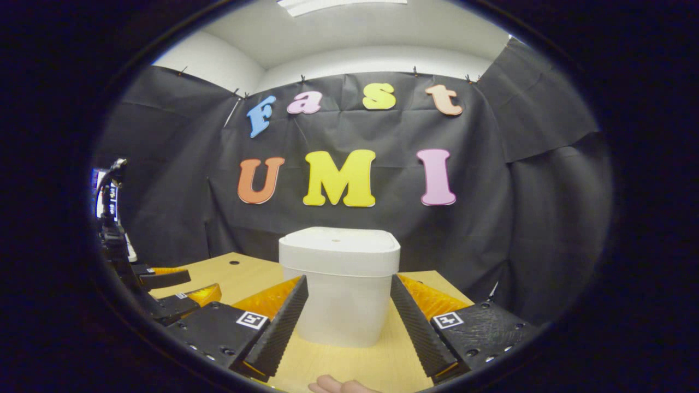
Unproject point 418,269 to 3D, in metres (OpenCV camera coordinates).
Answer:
(0.338, 0.382, 0.772)

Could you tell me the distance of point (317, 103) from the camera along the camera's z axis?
0.902 m

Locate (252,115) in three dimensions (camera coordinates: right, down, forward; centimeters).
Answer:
(-73.0, -73.0, 97.1)

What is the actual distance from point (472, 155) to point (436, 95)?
471mm

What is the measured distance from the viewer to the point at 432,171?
74.0cm

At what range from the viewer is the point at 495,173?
0.661 metres

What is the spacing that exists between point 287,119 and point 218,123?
0.616 meters

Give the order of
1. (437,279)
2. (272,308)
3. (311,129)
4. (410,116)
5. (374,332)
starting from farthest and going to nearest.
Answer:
1. (311,129)
2. (410,116)
3. (437,279)
4. (374,332)
5. (272,308)

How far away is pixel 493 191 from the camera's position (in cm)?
66.5

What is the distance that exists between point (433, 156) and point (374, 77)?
75.6cm

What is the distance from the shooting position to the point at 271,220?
861mm

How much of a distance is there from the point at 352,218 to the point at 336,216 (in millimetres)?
81

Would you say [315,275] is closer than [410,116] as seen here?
Yes

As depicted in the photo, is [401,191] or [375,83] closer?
[401,191]

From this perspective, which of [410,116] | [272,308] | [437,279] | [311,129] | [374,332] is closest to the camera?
[272,308]

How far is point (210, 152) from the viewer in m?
0.873

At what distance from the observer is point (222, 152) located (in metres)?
0.929

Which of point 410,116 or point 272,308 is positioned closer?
point 272,308

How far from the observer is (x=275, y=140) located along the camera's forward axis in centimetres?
91.9

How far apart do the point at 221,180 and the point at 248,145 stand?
1.063 feet

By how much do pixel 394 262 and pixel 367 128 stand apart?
809 mm

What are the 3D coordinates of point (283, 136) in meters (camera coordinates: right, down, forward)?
(-0.405, -0.447, 0.914)

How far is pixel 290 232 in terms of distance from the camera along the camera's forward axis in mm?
844
